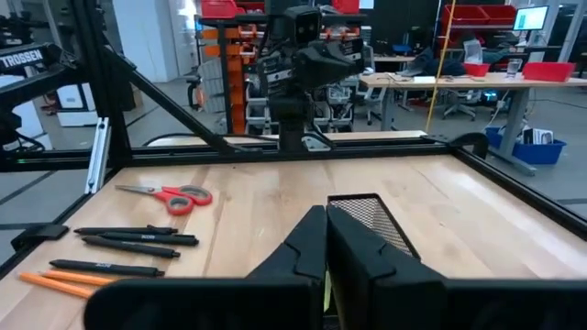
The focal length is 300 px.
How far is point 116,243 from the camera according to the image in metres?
0.381

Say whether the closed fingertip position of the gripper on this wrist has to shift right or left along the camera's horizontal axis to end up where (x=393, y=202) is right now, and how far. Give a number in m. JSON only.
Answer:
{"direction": "right", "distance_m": 0.152}

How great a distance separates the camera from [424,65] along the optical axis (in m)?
2.430

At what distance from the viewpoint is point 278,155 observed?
25.11 inches

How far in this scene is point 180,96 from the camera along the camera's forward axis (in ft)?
13.449

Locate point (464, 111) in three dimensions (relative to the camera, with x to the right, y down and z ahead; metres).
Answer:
(2.264, -0.726, 3.921)

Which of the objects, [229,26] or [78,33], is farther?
[229,26]

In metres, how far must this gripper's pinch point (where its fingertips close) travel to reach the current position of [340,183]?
0.442

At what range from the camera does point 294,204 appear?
47.9 centimetres

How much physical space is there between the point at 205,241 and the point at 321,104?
2.021m

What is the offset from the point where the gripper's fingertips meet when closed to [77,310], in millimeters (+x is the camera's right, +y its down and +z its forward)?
(-230, 128, 187)

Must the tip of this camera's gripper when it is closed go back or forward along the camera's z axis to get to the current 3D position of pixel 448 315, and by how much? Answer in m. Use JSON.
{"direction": "back", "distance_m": 0.075}

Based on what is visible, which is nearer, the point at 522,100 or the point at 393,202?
the point at 393,202

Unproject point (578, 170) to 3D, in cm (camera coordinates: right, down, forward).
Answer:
(244.5, 4.5, 252.7)

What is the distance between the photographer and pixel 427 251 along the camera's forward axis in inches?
14.72

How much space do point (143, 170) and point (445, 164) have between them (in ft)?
2.066

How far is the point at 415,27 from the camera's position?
4158 millimetres

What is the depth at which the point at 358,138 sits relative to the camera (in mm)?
728

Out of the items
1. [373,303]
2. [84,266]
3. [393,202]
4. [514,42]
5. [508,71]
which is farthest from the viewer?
[514,42]

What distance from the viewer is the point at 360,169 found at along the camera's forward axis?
603 mm

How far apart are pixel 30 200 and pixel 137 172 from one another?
2.236 m

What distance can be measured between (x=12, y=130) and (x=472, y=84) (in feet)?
8.462

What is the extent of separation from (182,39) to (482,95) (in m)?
4.620

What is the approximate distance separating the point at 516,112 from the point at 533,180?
640 mm

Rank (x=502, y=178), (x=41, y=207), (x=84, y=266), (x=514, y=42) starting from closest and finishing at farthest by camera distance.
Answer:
1. (x=84, y=266)
2. (x=502, y=178)
3. (x=41, y=207)
4. (x=514, y=42)

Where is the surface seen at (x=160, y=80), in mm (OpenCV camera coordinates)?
(-2212, -1405, 4831)

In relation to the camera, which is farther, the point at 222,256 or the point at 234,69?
the point at 234,69
